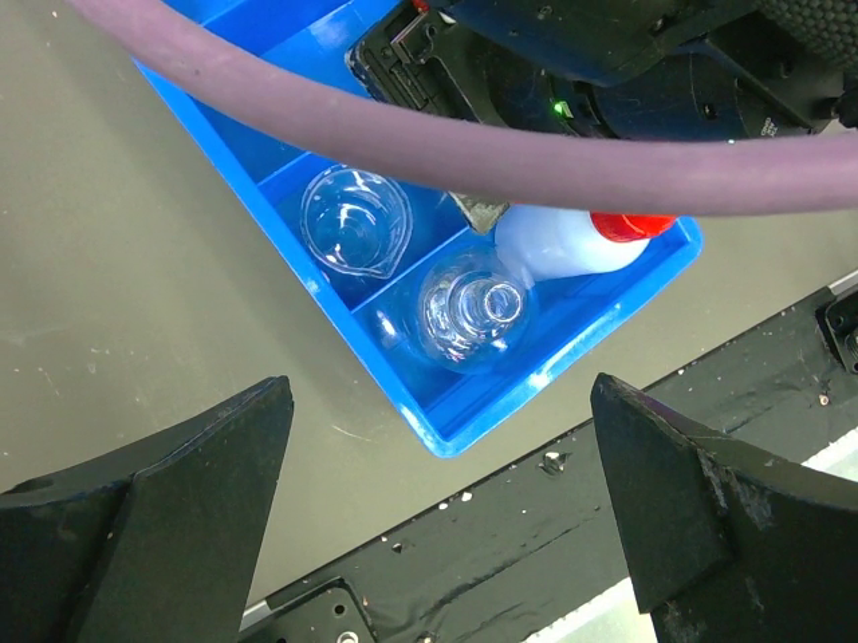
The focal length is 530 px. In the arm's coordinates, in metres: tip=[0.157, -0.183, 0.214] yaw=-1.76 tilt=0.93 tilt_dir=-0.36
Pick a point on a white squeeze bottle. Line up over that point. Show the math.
White squeeze bottle: pixel (570, 241)
Where the gripper would land: (390, 370)
Offset right in the image ≈ 0.088 m
Offset up in the image ≈ 0.064 m
Image right, in the arm's axes = (cos(yaw), sin(yaw)) = (cos(-1.76), sin(-1.76)) = (-0.188, -0.982)
Image up, in the arm's axes = (-sin(yaw), cos(yaw)) = (0.982, -0.188)
Move = offset right * image right + offset up * image up = 0.088 * (-0.188, -0.982) + 0.064 * (0.982, -0.188) = (0.046, -0.098) m
Goal = tip + move = (0.157, -0.183) + (0.046, -0.098) = (0.203, -0.281) m
Length of the move = sqrt(0.046^2 + (-0.098)^2) = 0.108 m
Already lined up (within 0.02 m)? 0.108 >= 0.02, so no
